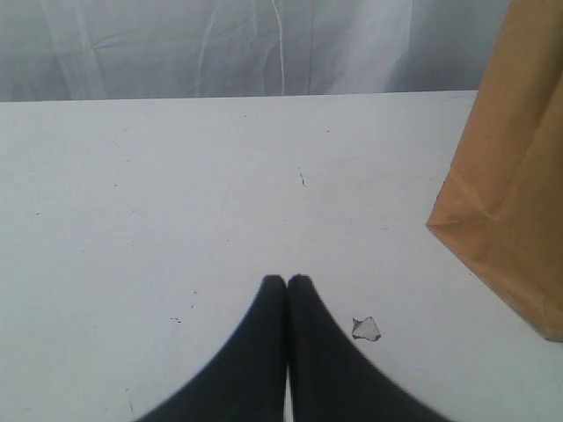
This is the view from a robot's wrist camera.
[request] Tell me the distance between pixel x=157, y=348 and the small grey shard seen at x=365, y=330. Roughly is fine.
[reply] about 15 cm
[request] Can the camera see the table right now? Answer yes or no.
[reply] yes
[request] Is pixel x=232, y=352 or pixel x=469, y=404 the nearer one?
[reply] pixel x=232, y=352
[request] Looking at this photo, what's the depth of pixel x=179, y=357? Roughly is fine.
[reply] about 30 cm
